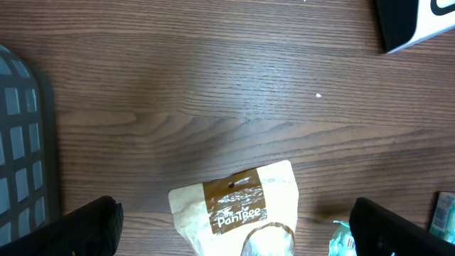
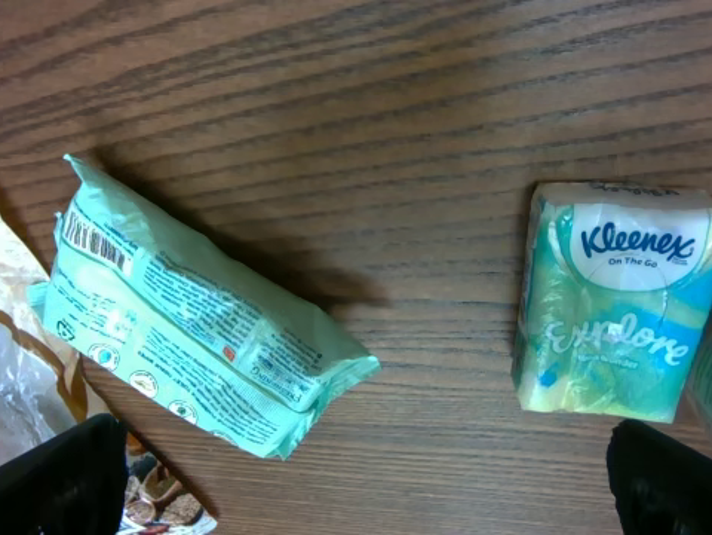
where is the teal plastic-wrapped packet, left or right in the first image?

right

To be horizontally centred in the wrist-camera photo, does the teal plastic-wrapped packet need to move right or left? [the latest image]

right

